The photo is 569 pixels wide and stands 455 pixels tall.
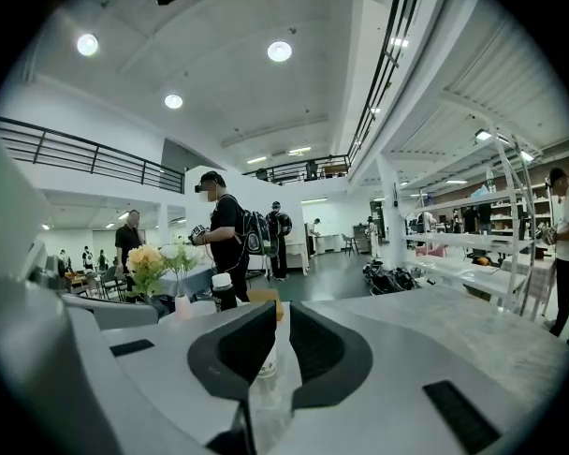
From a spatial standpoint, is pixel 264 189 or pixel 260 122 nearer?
pixel 264 189

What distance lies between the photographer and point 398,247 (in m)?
2.166

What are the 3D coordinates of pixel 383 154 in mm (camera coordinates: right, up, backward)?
(1963, 1466, -2331)

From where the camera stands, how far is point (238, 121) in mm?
4787

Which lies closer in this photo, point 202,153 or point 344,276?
point 344,276

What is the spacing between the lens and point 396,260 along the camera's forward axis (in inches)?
85.26

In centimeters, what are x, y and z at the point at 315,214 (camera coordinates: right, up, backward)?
(122.3, 49.6, -543.4)

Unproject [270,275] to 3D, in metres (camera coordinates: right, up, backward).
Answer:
(-0.337, -1.197, -3.377)

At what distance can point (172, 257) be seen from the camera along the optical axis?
1.184ft

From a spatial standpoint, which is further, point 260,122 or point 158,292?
point 260,122

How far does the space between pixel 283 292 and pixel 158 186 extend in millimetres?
4674

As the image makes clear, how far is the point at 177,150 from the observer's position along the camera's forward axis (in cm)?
416.2

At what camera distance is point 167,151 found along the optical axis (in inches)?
148.14

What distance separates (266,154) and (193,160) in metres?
3.699

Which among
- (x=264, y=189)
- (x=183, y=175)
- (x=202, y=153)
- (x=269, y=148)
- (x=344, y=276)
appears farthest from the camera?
(x=269, y=148)

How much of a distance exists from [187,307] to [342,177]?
5.389m

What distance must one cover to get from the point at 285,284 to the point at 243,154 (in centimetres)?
685.5

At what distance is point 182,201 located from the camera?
13.795 feet

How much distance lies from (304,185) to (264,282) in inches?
141.38

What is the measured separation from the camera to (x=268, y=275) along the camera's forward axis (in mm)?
3258

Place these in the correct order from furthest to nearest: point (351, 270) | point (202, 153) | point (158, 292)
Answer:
point (202, 153)
point (351, 270)
point (158, 292)

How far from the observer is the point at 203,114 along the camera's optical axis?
156.82 inches

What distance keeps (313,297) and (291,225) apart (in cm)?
187.4
